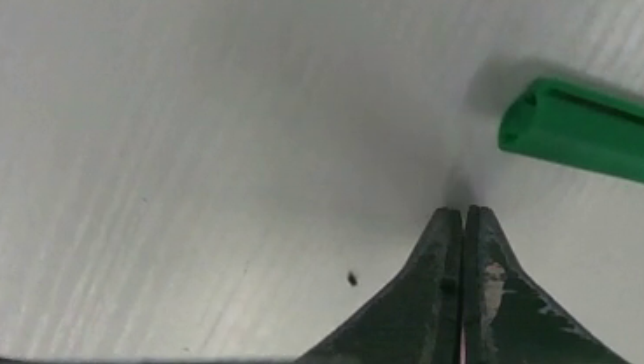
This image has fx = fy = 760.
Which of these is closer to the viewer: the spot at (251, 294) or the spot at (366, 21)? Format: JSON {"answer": "spot at (366, 21)"}
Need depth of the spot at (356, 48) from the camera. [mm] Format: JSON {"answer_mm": 128}
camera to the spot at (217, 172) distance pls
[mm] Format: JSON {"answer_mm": 141}
